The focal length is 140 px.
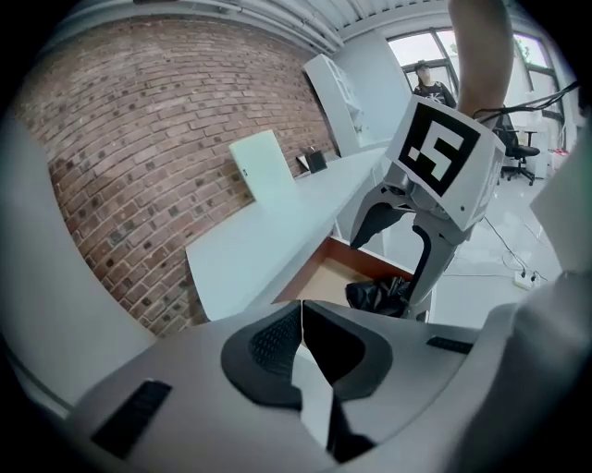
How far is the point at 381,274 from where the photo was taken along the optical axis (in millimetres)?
357

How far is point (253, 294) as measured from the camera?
148 millimetres

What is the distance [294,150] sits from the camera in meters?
1.00

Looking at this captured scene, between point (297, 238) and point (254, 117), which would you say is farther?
point (254, 117)

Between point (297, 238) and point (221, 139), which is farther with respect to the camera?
point (221, 139)

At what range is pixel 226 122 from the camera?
600 millimetres

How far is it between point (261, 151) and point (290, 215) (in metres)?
0.52

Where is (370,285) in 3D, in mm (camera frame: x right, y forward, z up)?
(192, 336, -136)

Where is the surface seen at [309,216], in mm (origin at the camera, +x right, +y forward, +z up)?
(22, 268, 36)

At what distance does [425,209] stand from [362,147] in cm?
157.5

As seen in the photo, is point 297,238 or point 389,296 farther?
point 389,296

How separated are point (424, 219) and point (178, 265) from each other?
0.78 meters

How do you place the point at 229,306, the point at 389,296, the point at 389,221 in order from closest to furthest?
the point at 229,306, the point at 389,221, the point at 389,296

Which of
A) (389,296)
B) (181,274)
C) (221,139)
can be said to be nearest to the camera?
(389,296)

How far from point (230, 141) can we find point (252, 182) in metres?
0.28

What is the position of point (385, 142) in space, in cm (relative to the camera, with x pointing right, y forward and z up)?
(85.0, 109.1, 90.6)

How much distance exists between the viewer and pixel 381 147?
1.14 m

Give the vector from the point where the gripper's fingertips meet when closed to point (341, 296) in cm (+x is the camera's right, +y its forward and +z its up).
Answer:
(11.6, 26.0, -12.1)

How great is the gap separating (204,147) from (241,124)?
0.29 m

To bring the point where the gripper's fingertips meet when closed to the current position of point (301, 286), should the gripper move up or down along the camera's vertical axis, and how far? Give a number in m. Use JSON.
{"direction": "down", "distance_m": 0.093}

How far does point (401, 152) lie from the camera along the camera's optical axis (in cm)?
9.6

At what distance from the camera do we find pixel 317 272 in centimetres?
43.0

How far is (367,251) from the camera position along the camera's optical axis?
0.35 meters

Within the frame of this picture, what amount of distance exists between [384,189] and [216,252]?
355 mm

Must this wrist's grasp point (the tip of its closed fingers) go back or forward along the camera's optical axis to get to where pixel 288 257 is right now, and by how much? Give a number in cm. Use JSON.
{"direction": "forward", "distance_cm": 7.3}

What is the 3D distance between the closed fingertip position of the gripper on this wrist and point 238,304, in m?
0.08

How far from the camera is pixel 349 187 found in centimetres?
32.7
